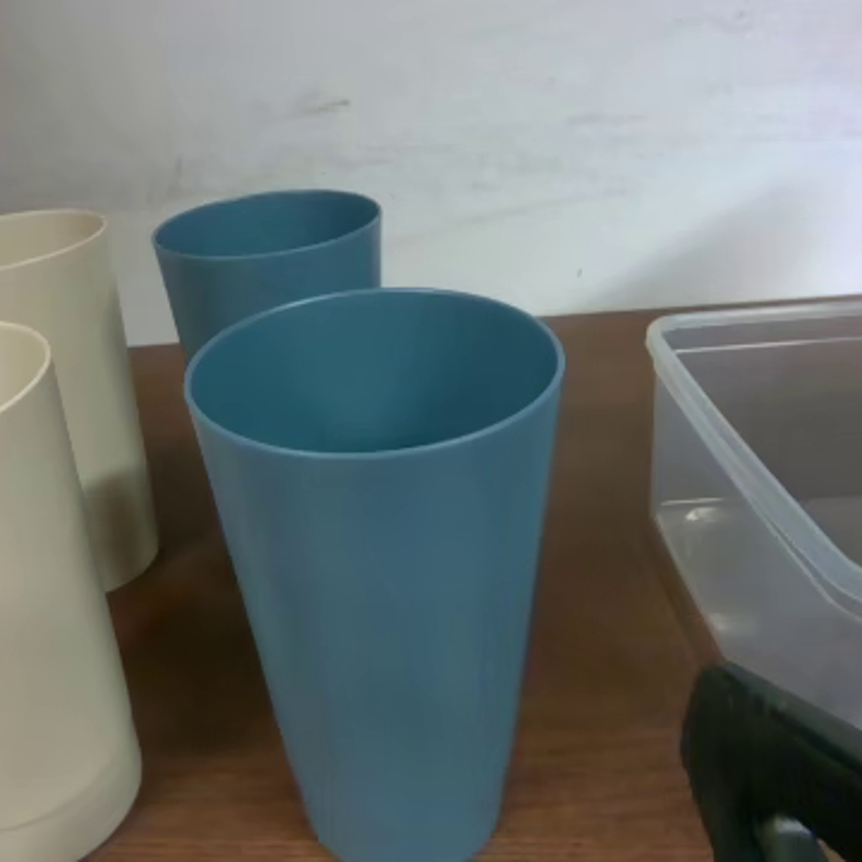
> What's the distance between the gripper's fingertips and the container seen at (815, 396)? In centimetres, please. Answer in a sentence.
The container seen at (815, 396) sits 34.9 cm from the gripper's fingertips.
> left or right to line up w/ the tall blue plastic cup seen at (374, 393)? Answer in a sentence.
Compared with the jaws, the tall blue plastic cup seen at (374, 393) is off to the right.
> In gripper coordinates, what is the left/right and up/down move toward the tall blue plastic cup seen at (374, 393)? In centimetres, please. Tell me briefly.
Shift 1.7 cm right and 2.3 cm down.
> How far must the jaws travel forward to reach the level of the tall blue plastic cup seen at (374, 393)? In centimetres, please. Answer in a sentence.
The forward distance from the fingertips along the gripper's axis to the tall blue plastic cup seen at (374, 393) is 15.1 cm.
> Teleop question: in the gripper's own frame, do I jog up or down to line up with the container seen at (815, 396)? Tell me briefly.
The gripper should go down.
